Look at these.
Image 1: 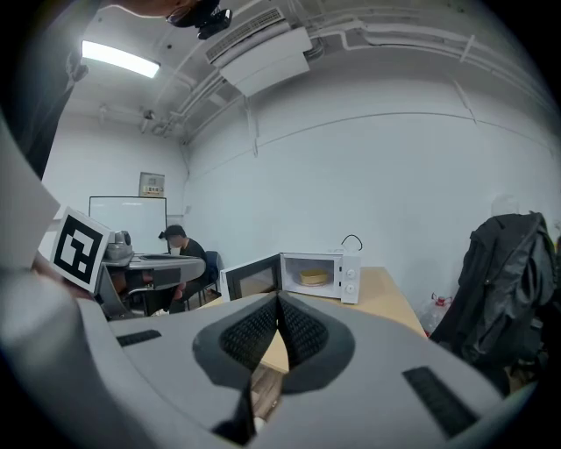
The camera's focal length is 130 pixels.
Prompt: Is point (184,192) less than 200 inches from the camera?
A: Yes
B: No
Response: A

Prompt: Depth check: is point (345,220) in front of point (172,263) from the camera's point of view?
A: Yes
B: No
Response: B

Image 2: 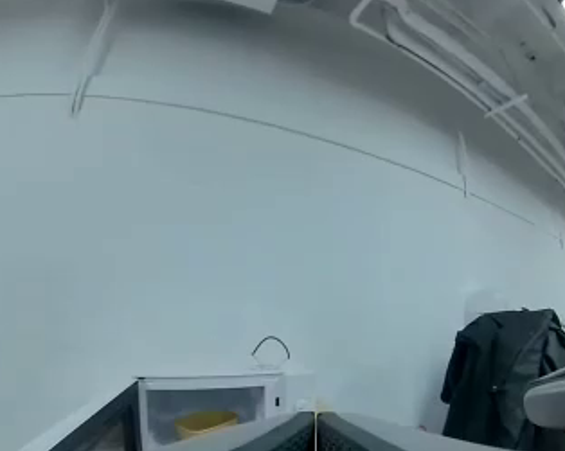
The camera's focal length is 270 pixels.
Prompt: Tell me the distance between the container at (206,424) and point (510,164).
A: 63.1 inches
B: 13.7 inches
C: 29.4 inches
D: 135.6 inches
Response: D

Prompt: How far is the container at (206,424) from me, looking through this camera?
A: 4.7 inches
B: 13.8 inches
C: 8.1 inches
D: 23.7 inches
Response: D

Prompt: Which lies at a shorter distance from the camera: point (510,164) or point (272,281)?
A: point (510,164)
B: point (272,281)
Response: B

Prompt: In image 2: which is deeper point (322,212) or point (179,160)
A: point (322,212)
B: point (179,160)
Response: A

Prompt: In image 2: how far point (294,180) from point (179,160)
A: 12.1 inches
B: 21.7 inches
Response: B

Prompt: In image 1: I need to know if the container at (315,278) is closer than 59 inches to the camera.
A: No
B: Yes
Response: B

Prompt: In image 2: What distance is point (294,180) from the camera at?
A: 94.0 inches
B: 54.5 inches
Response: B

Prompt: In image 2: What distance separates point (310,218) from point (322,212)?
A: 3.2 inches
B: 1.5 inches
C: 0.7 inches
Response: A

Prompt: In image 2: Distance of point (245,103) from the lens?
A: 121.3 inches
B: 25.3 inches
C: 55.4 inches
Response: C

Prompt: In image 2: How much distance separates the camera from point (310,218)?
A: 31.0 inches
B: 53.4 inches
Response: B

